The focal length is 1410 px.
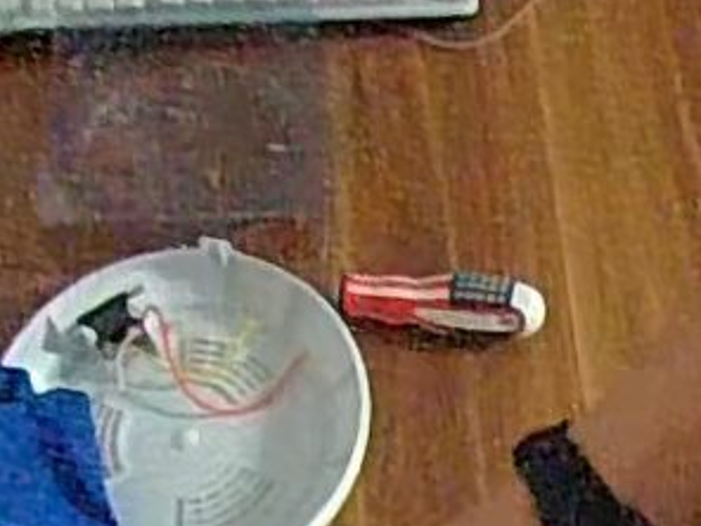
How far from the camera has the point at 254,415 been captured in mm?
789

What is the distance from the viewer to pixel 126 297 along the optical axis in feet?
2.702

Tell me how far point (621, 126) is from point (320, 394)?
0.283 meters

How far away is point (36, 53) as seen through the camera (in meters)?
0.995

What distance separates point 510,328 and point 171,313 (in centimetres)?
19.6

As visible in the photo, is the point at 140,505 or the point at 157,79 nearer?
the point at 140,505

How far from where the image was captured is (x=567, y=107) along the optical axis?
0.916 meters

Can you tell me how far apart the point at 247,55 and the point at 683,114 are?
0.960 feet

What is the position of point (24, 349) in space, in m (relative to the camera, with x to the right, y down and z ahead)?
(-0.187, 0.050, 0.821)

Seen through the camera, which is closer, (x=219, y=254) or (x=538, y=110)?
(x=219, y=254)

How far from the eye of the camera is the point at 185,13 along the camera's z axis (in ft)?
3.169

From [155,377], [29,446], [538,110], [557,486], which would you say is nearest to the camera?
[557,486]

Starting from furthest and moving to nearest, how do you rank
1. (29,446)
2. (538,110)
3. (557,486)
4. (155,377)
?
(538,110)
(155,377)
(29,446)
(557,486)

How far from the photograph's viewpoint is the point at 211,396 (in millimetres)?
800

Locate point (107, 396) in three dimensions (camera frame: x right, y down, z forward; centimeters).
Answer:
(-13.7, 7.6, 80.0)

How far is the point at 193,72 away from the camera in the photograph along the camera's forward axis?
0.971m

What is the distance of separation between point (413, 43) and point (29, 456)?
0.378 m

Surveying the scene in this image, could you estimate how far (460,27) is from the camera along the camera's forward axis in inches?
36.49

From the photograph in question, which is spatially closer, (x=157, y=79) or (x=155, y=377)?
(x=155, y=377)

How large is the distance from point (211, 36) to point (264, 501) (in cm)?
35.0

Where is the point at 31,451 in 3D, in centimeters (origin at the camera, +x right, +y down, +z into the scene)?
(-16.4, 9.7, 73.3)

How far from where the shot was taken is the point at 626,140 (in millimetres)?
915

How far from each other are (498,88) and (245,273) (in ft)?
0.736
